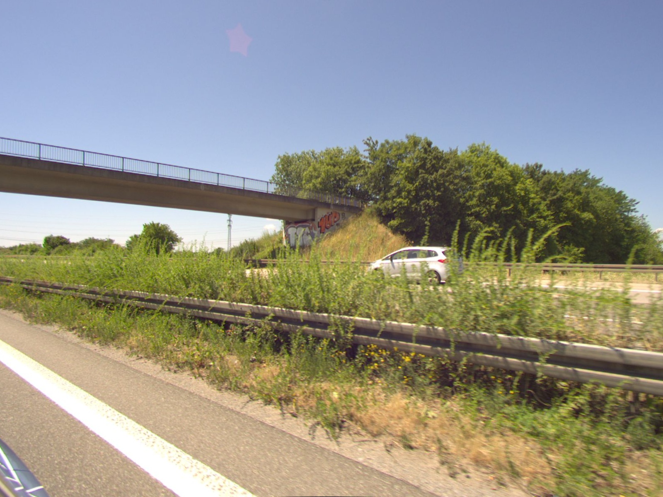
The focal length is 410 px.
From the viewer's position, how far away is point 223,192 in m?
33.6

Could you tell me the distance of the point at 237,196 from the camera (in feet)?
113

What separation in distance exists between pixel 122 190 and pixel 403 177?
78.3 feet

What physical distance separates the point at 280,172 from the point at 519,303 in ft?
194

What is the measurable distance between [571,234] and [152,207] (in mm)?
53749

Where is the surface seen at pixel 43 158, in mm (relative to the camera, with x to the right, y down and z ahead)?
(-17969, -5469, 25652)

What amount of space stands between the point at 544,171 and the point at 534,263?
6392 centimetres

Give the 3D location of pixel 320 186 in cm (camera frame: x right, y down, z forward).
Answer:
(-139, -807, 5529)

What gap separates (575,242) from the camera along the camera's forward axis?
2331 inches

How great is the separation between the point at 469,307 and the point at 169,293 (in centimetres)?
611

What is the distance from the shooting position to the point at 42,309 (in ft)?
34.0

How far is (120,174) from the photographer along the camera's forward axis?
2849 cm

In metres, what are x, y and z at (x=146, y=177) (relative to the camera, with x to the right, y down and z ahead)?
(-13.29, -4.93, 29.62)

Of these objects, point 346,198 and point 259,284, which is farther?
point 346,198

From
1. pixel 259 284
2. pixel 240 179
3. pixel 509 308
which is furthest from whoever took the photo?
pixel 240 179

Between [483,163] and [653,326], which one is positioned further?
[483,163]

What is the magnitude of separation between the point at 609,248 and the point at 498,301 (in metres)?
78.7

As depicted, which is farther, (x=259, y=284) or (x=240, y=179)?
(x=240, y=179)

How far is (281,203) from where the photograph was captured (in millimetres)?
37914

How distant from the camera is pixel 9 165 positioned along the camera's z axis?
80.2ft

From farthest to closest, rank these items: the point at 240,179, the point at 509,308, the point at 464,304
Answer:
the point at 240,179 > the point at 464,304 > the point at 509,308

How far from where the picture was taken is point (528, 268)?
12.8ft

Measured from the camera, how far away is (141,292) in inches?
307
